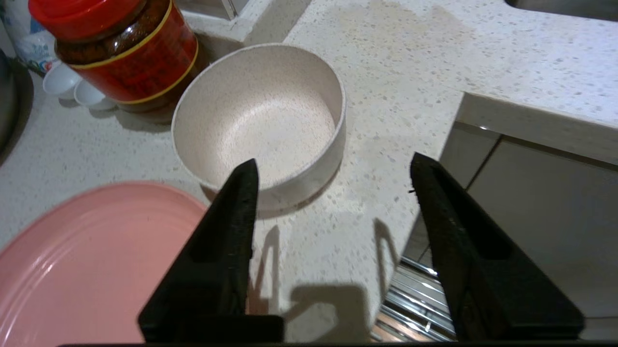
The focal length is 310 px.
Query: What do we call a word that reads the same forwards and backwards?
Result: A word that reads the same in both directions is called a palindrome.
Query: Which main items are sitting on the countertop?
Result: A jar, a bowl, a pink plate and small white cups
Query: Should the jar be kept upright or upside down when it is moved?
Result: Upright
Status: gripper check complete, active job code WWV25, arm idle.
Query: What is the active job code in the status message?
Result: The active job code is WWV25.
Query: Along the optical axis, what's the offset from the surface at <289, 321> to the surface at <300, 207> (centimetres)?
Result: around 3.4 centimeters
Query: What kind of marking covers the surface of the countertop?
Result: Small speckles
